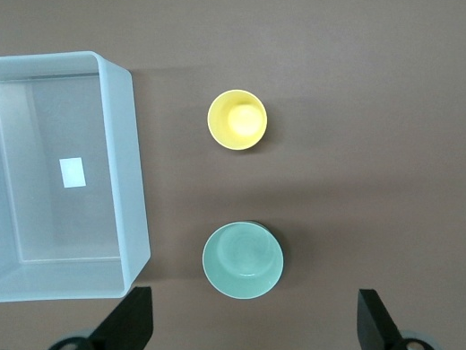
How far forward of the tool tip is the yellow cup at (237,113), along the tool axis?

36.7 centimeters.

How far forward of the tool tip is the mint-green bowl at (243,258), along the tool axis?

38.8 centimeters.

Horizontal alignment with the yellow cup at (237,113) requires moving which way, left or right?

Left.

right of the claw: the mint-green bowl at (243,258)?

No.

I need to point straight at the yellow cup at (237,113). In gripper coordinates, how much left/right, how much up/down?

5.3 centimeters left / 10.4 centimeters up.

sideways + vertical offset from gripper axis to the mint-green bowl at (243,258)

4.8 centimeters left / 12.6 centimeters down.

